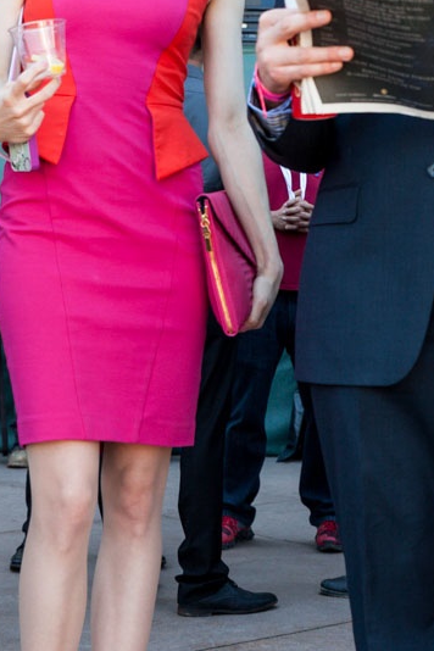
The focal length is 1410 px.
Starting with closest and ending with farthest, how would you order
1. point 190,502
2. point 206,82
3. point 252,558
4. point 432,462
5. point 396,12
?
point 396,12
point 432,462
point 206,82
point 190,502
point 252,558

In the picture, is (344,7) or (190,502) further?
(190,502)

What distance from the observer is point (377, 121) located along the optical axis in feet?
7.29

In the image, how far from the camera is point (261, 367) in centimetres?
571

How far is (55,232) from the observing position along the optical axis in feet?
8.36

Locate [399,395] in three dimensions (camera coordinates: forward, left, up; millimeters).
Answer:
(2204, -285, -110)

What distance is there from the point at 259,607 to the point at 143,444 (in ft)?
6.95

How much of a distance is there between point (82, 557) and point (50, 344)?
0.39 meters

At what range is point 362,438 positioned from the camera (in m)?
2.22

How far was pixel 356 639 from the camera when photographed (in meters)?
2.28

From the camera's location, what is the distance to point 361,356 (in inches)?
86.3

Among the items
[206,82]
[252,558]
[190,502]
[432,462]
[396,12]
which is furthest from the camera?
[252,558]

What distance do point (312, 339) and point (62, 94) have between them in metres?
0.67

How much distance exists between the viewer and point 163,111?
260cm

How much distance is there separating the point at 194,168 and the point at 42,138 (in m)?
0.32

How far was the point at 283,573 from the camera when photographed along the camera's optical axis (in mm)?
5165

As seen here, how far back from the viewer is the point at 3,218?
2.61m

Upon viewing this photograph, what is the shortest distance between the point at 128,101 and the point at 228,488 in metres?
3.30

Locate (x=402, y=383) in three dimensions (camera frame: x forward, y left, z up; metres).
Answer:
(2.20, -0.29, -0.09)

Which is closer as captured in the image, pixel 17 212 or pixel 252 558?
pixel 17 212

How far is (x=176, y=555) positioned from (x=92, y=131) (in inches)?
124

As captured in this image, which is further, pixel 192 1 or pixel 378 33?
pixel 192 1

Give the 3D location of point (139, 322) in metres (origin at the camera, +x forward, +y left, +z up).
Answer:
(2.58, 0.14, 0.01)
